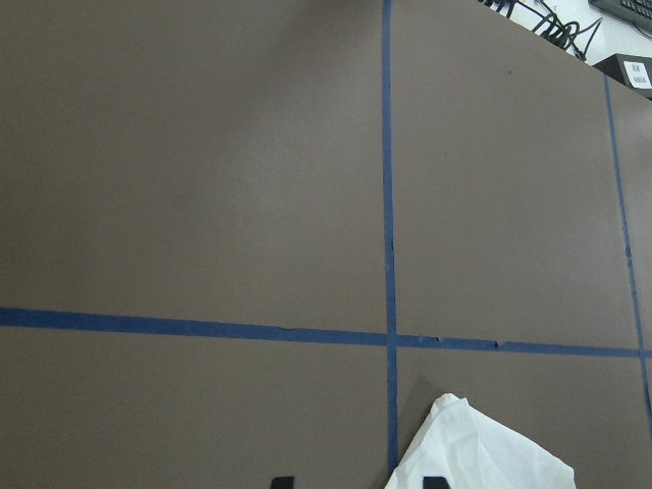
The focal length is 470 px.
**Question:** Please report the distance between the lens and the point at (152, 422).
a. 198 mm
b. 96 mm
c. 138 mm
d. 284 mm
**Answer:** d. 284 mm

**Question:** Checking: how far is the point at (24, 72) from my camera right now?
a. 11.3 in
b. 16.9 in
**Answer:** a. 11.3 in

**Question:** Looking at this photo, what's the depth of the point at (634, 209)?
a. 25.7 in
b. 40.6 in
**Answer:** a. 25.7 in

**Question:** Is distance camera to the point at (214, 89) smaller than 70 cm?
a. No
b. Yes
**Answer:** b. Yes

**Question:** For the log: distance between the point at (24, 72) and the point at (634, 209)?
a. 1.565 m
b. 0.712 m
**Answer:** b. 0.712 m

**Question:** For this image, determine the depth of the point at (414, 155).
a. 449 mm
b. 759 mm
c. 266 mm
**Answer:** a. 449 mm

